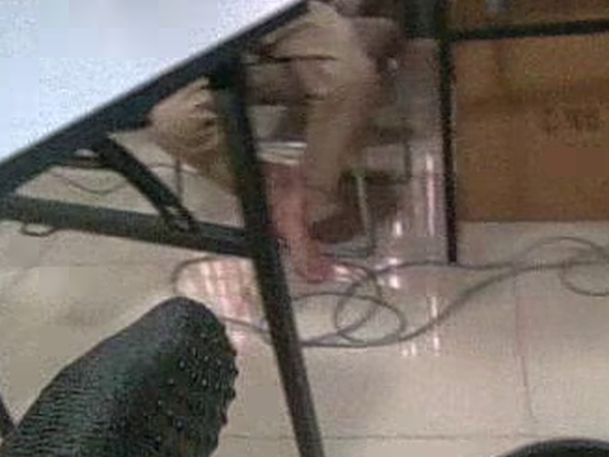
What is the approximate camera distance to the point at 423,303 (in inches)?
57.39

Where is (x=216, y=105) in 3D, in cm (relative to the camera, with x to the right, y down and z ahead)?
(-7.9, -11.3, 72.9)

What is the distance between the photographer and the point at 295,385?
2.872 ft

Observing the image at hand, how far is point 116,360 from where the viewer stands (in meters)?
0.080

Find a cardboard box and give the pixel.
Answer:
(574, 99)

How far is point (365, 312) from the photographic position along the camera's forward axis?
1461mm

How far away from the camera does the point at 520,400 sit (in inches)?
46.84

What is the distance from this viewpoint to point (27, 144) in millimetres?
500

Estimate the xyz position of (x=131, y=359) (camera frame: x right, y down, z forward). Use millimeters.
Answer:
(-18, 14, 80)

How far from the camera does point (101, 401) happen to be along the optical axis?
7.3cm

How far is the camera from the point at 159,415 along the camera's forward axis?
0.081 metres
